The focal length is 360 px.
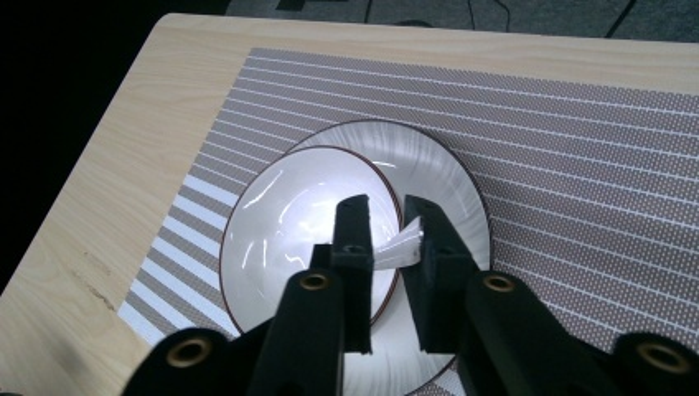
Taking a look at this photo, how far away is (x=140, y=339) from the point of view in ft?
1.06

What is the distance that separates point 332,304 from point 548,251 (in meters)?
0.19

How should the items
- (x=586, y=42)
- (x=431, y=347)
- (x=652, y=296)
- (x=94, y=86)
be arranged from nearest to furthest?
1. (x=431, y=347)
2. (x=652, y=296)
3. (x=586, y=42)
4. (x=94, y=86)

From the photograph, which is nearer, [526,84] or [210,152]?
[526,84]

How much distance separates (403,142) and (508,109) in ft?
0.25

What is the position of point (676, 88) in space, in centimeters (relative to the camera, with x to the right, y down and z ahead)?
(19.0, -6.3, 20.7)

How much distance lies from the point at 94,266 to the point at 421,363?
36.3cm

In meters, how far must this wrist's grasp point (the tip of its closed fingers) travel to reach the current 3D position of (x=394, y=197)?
0.07

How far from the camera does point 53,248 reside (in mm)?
426

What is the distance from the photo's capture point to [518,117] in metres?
0.24

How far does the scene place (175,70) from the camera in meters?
0.43

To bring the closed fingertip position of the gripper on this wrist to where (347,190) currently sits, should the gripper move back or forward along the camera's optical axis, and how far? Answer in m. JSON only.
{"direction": "forward", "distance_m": 0.105}

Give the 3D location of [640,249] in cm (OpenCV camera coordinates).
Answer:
(15.6, 2.8, 19.0)

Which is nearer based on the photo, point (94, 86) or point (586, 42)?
point (586, 42)

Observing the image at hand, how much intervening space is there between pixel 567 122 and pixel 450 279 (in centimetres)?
20.1

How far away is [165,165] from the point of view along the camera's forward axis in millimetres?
383

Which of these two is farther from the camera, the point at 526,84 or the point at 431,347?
the point at 526,84

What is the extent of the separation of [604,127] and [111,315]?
0.44m

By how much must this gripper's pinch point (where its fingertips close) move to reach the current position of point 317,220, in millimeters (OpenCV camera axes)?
(-29, 8, 117)

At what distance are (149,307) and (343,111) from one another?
0.827 ft

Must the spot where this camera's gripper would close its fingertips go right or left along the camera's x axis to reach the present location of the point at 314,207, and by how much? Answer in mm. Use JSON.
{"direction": "left", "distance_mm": 31}

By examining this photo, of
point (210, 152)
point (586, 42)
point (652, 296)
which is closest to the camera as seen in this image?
point (652, 296)

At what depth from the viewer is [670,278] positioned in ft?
0.60

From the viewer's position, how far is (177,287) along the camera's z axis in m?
0.32

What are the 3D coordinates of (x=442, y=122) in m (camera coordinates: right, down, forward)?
(0.068, -0.055, 0.262)

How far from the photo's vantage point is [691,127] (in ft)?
0.65

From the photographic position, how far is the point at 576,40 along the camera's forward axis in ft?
0.79
